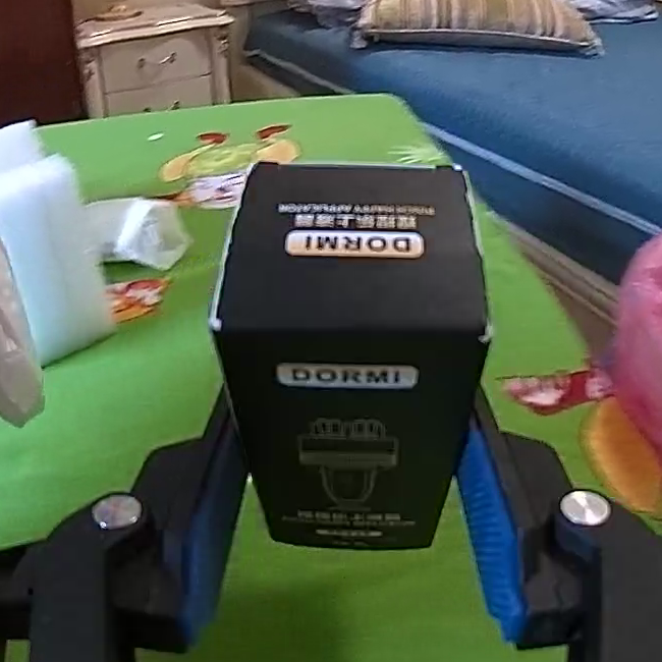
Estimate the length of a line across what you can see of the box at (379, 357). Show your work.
True span ≈ 3.4 cm
Edge pixels: (218, 353), (484, 360)
Apparent span = √((484 - 218)² + (360 - 353)²) = 266 px
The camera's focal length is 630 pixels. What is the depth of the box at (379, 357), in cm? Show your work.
Depth = focal length · true span / apparent span = 630 · 3.4 / 266 = 8.1 cm
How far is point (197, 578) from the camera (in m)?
0.068
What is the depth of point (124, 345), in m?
0.258
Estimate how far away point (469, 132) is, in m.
1.038
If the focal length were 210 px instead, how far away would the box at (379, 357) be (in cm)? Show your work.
Depth = focal length · true span / apparent span = 210 · 3.4 / 266 = 2.7 cm
